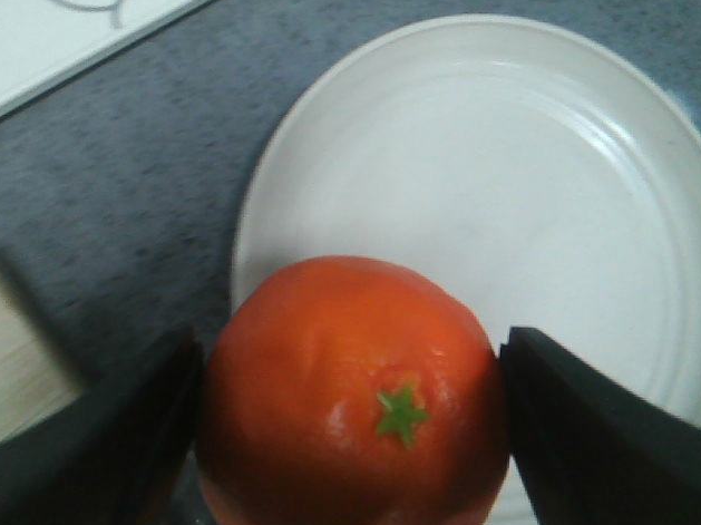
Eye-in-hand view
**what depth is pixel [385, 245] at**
Approx. 21.0 cm

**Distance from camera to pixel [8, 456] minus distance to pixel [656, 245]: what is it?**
Approx. -16.6 cm

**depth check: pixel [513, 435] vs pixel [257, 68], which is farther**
Pixel [257, 68]

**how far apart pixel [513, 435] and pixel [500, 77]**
Approx. 16.0 cm

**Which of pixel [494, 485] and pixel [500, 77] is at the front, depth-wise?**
Pixel [494, 485]

